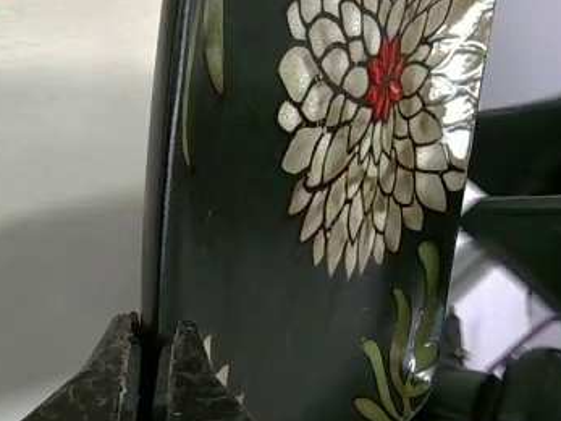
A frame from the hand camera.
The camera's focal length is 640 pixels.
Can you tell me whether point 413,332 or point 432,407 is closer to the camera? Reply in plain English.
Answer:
The closer one is point 413,332.
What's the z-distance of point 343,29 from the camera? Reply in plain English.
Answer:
Somewhere near 0.201 m.
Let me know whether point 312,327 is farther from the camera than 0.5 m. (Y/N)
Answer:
N
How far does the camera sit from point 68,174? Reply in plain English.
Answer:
Roughly 0.275 m from the viewpoint.
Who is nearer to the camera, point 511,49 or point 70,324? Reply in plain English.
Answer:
That's point 70,324.
